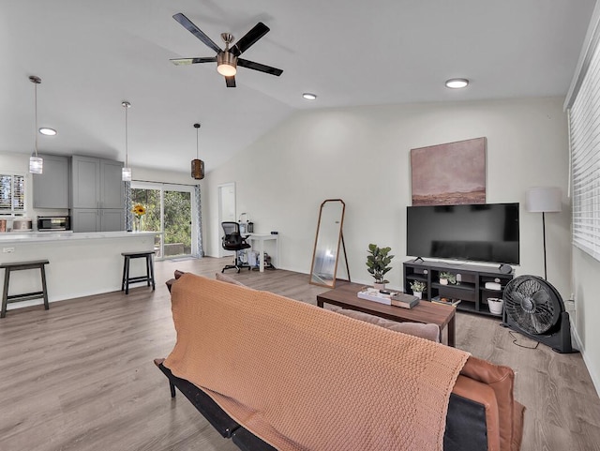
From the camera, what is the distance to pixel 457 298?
3.51 meters

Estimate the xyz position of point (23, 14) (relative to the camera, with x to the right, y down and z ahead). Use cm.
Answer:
(-260, -199, 269)

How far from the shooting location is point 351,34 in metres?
2.35

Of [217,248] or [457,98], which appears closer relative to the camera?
[457,98]

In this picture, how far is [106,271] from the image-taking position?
4.38 m

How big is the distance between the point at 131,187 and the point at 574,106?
25.3 ft

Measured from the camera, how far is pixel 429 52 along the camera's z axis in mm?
2430

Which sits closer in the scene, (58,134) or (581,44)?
(581,44)

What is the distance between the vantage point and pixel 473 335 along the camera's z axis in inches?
111

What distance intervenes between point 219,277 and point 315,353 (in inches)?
38.7

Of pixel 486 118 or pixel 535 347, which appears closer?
pixel 535 347

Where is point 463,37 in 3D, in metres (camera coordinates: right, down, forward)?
(1.23, -1.41, 2.14)

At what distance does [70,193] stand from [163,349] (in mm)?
4806

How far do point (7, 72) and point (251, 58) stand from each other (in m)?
3.05

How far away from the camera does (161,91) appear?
13.7 feet

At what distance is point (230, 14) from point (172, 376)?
111 inches

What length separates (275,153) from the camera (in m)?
6.04

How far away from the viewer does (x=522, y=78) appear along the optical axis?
269 cm

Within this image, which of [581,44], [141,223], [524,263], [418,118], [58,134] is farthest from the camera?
[141,223]

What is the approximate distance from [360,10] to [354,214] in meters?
3.12

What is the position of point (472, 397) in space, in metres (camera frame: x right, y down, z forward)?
(0.40, 0.40, 0.67)

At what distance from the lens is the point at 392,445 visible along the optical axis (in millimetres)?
768

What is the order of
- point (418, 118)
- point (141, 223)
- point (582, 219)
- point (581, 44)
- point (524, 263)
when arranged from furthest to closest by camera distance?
point (141, 223) > point (418, 118) > point (524, 263) > point (582, 219) > point (581, 44)
